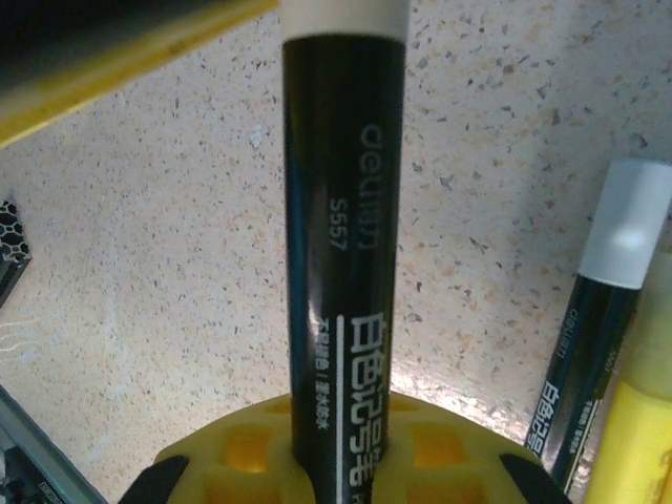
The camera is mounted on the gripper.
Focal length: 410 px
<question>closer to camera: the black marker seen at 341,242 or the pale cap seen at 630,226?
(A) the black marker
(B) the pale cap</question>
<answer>A</answer>
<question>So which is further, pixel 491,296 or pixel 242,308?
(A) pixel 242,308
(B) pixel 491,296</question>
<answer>A</answer>
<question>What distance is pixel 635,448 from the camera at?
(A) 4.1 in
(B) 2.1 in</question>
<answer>A</answer>
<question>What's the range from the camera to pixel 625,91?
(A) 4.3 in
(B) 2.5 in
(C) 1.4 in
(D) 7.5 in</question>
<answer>A</answer>
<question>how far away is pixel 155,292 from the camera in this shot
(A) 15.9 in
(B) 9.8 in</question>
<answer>B</answer>
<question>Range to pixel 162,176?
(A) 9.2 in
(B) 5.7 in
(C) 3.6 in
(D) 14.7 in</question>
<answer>A</answer>
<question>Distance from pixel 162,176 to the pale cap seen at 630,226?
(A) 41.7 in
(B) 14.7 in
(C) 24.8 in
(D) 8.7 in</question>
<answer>D</answer>
